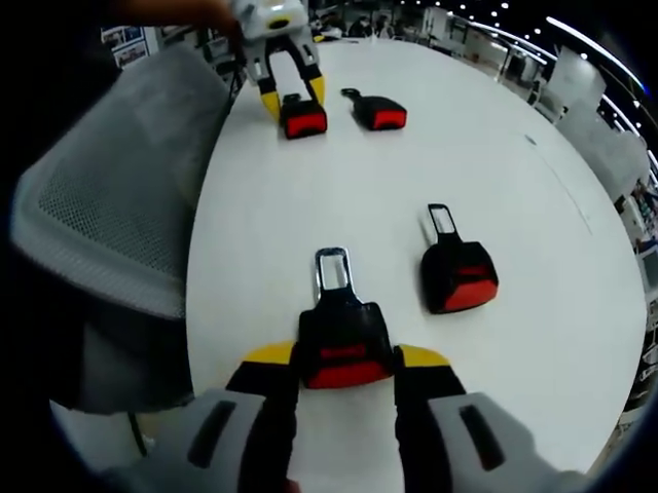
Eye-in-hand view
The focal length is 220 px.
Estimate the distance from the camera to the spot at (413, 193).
18.7 centimeters.
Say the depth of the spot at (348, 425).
Maybe 10.2 centimeters.
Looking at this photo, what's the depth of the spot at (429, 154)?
The depth is 21.8 centimeters.
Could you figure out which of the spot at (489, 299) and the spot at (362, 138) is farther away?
It would be the spot at (362, 138).
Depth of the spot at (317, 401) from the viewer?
11.0 centimeters or so.
